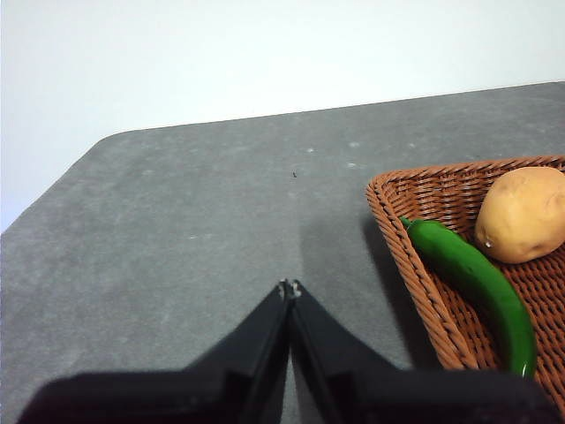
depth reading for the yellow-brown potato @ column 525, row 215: 279 millimetres
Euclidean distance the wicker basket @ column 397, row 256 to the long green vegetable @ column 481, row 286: 55 millimetres
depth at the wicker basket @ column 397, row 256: 265 millimetres
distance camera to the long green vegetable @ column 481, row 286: 259 millimetres
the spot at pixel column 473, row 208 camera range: 356 millimetres
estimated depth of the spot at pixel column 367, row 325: 288 millimetres
